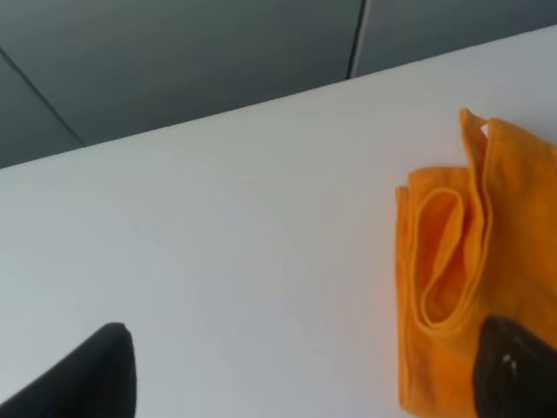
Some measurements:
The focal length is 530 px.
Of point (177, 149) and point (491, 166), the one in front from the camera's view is point (491, 166).
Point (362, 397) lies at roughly 43.5cm from the camera.
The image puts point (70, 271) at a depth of 46.7cm.
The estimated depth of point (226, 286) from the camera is 46.2cm.
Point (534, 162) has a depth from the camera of 42.5cm.
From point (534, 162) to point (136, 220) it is 34.1cm.
